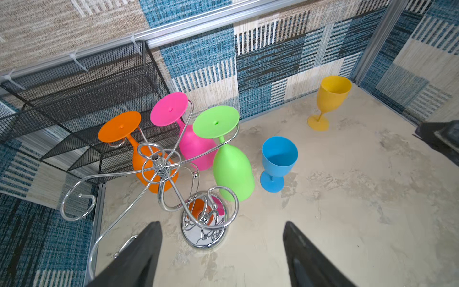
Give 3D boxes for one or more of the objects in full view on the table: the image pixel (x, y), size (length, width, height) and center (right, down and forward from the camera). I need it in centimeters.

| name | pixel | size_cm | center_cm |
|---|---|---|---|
| blue plastic goblet | [280, 154] | [8.8, 8.4, 16.8] | [13.3, 6.3, 46.9] |

